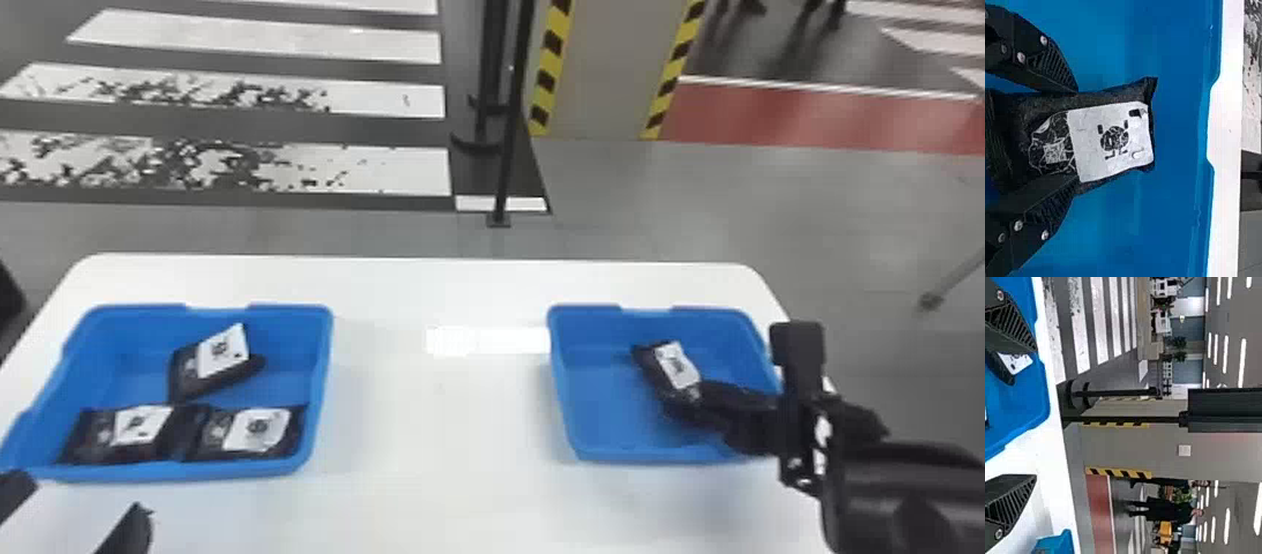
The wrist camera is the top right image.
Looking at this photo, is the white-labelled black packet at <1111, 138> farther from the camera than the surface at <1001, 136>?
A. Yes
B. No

A

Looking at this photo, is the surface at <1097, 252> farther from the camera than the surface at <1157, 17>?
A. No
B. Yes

A

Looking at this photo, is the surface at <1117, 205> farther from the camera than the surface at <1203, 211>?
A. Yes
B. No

A

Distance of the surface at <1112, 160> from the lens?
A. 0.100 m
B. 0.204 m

B

